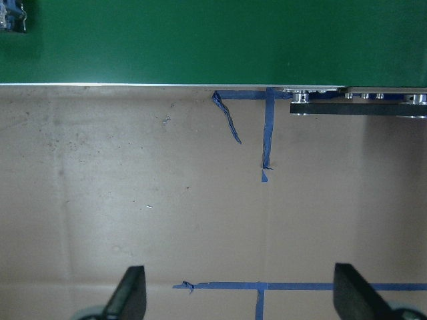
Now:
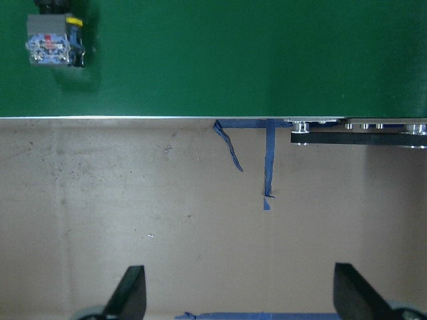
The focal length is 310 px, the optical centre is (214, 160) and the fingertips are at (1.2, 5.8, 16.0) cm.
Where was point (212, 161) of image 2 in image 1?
[210, 133]
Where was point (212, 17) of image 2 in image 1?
out of view
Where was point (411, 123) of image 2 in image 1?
[412, 92]
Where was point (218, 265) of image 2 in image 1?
[216, 236]
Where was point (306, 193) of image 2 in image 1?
[304, 166]
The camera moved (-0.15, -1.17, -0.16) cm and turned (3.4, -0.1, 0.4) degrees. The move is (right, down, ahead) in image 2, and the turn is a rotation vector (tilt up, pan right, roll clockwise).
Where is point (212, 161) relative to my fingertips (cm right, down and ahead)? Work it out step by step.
Same point in image 1: (210, 133)
Lens distortion: small
Corrected for the turn = (210, 133) rotated by (-3.4, 0.1, -0.4) degrees = (210, 151)
Parallax in y = 151 - 161 = -10 px
Pixels from centre = 151 - 160 = -9 px
Depth = (focal length * move down - pixels from centre * move ahead) / parallax = (310 * (-1.17) - (-9) * (-0.16)) / (-10) = (-362.7 - 1.44) / (-10) = -364.14 / (-10) = 36.4 cm
Right of the camera = (x - centre x) * depth / focal length = (212 - 214) * 36.4 / 310 = -0.2 cm
Down from the camera = (y - centre y) * depth / focal length = (161 - 160) * 36.4 / 310 = 0.1 cm
From the fingertips = (right, down, depth) - fingertips = (-0.2, 0.1, 36.4) - (1.2, 5.8, 16.0) = (-1.4, -5.7, 20.4) cm
Between the fingers? no
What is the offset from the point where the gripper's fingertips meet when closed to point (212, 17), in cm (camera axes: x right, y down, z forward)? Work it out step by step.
Same point in image 1: out of view, so can't triangulate
Depth by eye ~ 27.3 cm
Right of the camera = (x - centre x) * depth / focal length = (212 - 214) * 27.3 / 310 = -0.2 cm
Down from the camera = (y - centre y) * depth / focal length = (17 - 160) * 27.3 / 310 = -12.6 cm
From the fingertips = (right, down, depth) - fingertips = (-0.2, -12.6, 27.3) - (1.2, 5.8, 16.0) = (-1.4, -18.4, 11.3) cm
Between the fingers? no
